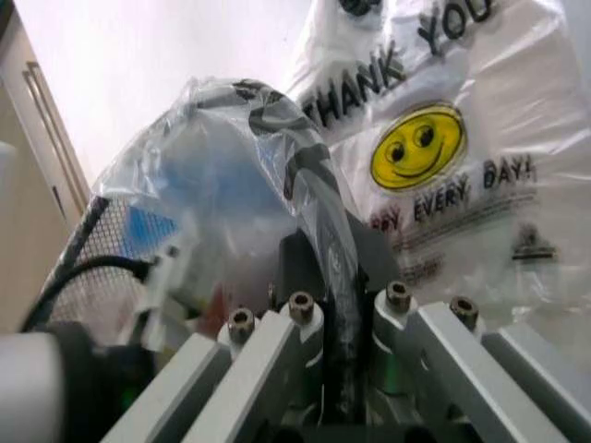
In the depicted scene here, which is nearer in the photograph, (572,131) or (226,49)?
(572,131)

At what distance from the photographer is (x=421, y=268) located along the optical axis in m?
0.391

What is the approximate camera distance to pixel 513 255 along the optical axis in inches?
13.52

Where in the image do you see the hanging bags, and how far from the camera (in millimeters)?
(443, 138), 353 millimeters

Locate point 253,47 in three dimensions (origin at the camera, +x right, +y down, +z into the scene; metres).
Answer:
(-0.061, -0.209, 0.475)

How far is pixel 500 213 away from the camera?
0.343 metres

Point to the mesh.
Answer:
(93, 244)

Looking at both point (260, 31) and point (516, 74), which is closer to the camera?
point (516, 74)

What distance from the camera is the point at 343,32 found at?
1.243 feet

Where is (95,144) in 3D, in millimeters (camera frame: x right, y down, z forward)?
(-482, -145, 732)

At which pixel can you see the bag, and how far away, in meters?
(232, 157), 0.149 meters

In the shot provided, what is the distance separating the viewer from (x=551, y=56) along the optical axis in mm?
255

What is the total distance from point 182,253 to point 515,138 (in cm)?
33.2

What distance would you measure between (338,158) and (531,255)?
0.237 meters

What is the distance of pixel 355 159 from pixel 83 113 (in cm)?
69.5

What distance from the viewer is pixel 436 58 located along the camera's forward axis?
33.8 cm

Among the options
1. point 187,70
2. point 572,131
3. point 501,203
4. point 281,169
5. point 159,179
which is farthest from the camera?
point 187,70

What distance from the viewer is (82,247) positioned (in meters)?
0.190

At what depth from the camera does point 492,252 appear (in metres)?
0.356

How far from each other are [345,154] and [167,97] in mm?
383
